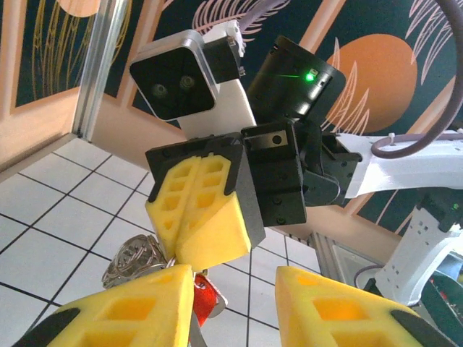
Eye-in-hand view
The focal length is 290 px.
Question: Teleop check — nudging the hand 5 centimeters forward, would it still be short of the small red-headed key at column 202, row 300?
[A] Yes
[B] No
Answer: [B] No

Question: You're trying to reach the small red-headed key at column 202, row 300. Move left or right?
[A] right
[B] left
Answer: [B] left

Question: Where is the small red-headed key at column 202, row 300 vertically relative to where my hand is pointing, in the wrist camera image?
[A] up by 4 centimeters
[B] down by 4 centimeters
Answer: [B] down by 4 centimeters

